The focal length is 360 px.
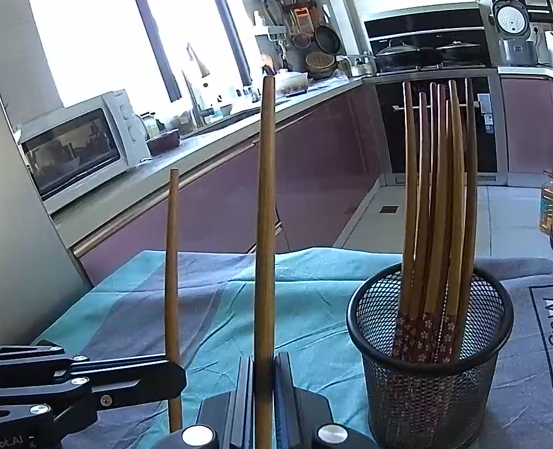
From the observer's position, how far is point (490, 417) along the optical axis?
0.178m

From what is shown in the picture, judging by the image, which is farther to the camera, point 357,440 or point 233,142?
point 233,142

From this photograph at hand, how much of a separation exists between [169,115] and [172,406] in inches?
60.71

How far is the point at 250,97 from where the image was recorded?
7.062ft

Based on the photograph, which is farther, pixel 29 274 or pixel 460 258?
pixel 29 274

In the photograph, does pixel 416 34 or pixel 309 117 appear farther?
pixel 416 34

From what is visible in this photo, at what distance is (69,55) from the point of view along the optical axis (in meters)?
1.219

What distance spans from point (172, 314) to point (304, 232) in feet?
4.319

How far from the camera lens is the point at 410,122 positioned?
0.199 m

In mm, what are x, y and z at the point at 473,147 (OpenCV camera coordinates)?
(114, -49, 183)

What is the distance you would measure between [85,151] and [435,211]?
2.965 ft

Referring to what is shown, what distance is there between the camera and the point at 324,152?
5.448 ft

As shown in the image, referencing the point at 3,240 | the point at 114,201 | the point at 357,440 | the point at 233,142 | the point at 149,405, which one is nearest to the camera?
the point at 357,440

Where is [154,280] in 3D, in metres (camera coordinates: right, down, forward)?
(-0.172, 0.076, 0.482)

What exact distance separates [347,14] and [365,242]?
181.4 cm

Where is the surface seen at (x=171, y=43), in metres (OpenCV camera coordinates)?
(-0.558, -1.028, 1.753)

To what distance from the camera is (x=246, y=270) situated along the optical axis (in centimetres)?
41.3

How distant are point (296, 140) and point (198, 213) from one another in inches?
25.62

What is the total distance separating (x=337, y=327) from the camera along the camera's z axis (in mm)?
301

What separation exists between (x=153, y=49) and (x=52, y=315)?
157.5 centimetres

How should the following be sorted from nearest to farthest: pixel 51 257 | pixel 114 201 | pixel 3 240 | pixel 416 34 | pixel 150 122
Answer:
pixel 3 240 → pixel 51 257 → pixel 114 201 → pixel 150 122 → pixel 416 34

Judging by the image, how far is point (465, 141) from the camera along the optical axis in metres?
0.186

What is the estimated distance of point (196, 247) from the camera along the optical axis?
0.920 meters
